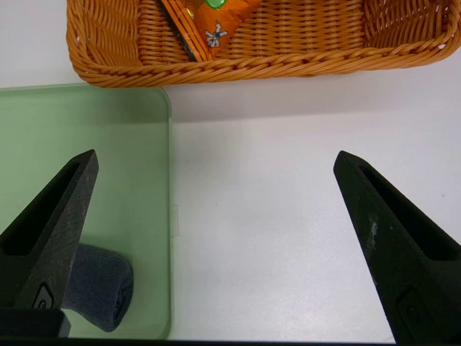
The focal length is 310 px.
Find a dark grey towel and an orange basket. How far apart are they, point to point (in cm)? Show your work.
Dark grey towel: at (101, 284), depth ≈ 26.0 cm
Orange basket: at (303, 37), depth ≈ 30.8 cm
Offset across the image ≈ 29.5 cm
Depth offset = 30.8 − 26.0 = 4.8 cm
Distance = √(offset across the image² + depth offset²) = √(29.5² + 4.8²) = 29.9 cm
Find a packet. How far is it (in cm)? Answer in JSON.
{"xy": [205, 20], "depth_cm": 28.0}
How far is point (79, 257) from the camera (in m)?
0.27
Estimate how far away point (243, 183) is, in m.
0.31
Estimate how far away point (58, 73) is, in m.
0.34
